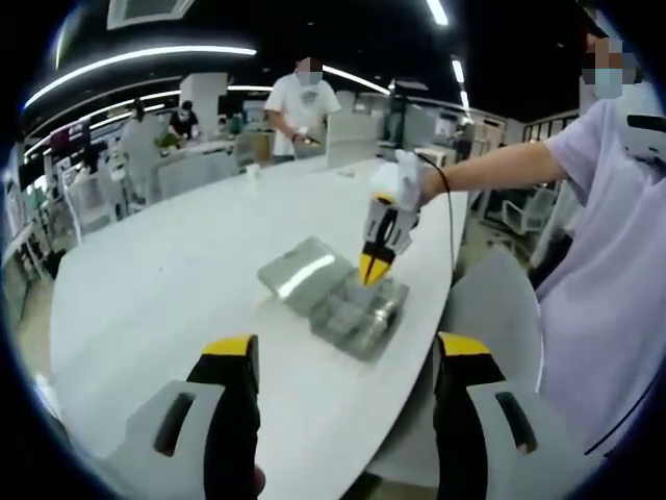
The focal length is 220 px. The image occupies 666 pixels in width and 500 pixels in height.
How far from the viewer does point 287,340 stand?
1.108 ft

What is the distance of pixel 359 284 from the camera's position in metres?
0.407

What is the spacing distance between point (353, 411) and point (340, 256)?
307 millimetres

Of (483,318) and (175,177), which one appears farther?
(175,177)

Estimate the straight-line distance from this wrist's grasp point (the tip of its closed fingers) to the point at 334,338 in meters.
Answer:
0.237

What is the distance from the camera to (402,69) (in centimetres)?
376.6

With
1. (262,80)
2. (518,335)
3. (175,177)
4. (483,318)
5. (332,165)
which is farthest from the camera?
(262,80)

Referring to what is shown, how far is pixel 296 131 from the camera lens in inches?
56.61

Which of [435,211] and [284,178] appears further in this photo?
[284,178]

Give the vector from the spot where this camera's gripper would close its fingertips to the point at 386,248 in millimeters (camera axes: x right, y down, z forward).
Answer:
(70, -42, 207)

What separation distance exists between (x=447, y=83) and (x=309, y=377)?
5878 mm

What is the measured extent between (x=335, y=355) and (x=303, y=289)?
0.430 ft

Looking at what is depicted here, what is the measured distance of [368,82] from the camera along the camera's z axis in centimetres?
436.2

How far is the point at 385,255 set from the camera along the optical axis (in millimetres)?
330

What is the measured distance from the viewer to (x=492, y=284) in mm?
341

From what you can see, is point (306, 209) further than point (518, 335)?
Yes

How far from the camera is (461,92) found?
3904mm

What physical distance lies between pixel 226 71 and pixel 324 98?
196.68 inches

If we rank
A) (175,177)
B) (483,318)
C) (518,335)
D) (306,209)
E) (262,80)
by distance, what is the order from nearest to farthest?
(518,335) < (483,318) < (306,209) < (175,177) < (262,80)

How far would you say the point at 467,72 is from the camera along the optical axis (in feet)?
9.952

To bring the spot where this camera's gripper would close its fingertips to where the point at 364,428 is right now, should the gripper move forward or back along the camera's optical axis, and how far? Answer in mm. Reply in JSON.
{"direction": "forward", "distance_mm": 93}

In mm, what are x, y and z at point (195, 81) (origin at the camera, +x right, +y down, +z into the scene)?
(-3653, -4003, 3449)

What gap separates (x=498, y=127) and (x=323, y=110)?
17.642 ft

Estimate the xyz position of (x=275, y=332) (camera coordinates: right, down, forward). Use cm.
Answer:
(-11.5, 15.4, 34.7)

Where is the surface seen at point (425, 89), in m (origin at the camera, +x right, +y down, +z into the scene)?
(2.098, -3.893, 4.326)

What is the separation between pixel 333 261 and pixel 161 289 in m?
0.415

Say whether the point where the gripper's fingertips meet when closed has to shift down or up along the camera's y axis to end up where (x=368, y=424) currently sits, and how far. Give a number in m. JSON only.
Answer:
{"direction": "down", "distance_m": 0.194}
